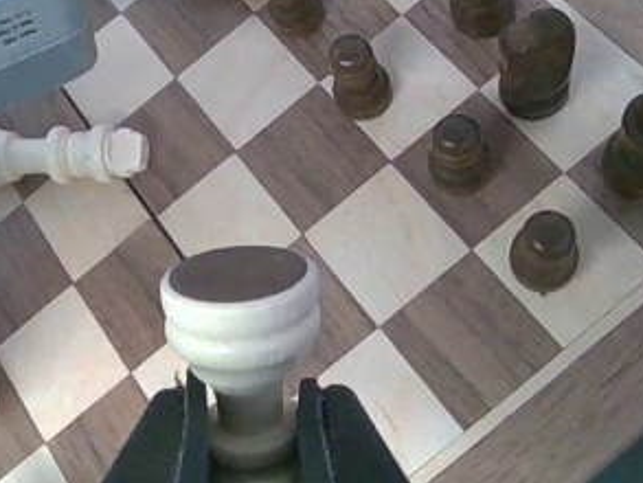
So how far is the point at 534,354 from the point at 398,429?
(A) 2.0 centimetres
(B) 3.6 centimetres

B

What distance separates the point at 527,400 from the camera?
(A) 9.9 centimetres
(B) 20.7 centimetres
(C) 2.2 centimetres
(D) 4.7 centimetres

B

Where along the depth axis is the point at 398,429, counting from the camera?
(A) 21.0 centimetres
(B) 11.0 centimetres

A

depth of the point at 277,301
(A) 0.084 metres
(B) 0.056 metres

A

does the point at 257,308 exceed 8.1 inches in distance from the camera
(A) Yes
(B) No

B

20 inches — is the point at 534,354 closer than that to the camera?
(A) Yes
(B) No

A

